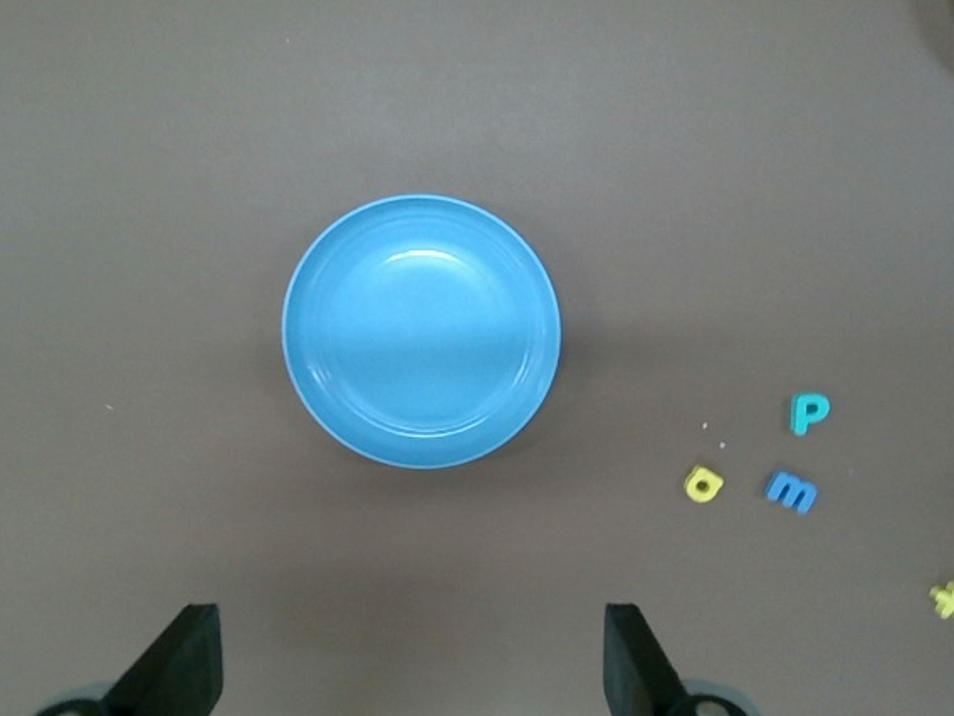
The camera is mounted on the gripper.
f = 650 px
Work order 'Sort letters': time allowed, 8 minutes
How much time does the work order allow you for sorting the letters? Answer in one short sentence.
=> The work order allows 8 minutes.
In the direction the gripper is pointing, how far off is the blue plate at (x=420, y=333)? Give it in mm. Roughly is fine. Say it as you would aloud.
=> three hundred twenty-one millimetres
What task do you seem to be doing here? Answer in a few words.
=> Possibly moving letters onto a plate
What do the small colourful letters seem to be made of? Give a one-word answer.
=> Plastic
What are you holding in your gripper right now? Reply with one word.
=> Nothing
